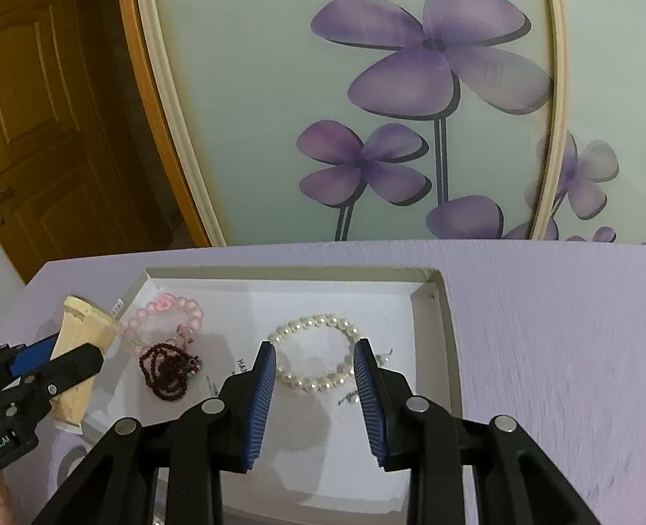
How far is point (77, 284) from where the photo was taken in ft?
1.101

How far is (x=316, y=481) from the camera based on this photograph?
13.7 centimetres

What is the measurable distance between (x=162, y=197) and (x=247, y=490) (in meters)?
2.160

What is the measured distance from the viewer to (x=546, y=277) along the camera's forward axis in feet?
0.754

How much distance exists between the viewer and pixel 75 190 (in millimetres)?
1062

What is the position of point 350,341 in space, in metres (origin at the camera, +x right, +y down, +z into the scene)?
(0.021, 0.058, 0.213)

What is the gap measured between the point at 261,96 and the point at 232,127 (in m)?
0.094

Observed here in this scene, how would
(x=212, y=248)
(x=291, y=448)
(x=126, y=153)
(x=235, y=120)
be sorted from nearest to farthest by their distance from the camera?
(x=291, y=448), (x=212, y=248), (x=235, y=120), (x=126, y=153)

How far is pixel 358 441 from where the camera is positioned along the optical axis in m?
0.154

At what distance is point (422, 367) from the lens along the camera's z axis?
0.186 meters

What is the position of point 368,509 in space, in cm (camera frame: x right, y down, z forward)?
(2.6, 13.3, 11.9)

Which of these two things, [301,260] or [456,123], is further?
[456,123]

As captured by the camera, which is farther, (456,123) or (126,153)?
(126,153)

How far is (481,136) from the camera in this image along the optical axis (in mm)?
500

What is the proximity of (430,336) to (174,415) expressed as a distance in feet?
0.641

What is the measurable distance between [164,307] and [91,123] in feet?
5.278

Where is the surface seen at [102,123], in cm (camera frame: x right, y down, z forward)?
(-123.5, -80.2, 120.0)

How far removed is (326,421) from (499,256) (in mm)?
227

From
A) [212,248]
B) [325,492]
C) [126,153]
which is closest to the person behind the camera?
[325,492]

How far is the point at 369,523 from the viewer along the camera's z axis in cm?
11.2

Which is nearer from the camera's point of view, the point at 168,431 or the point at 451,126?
the point at 168,431

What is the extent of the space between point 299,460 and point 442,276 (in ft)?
0.528

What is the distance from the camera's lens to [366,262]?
0.285m
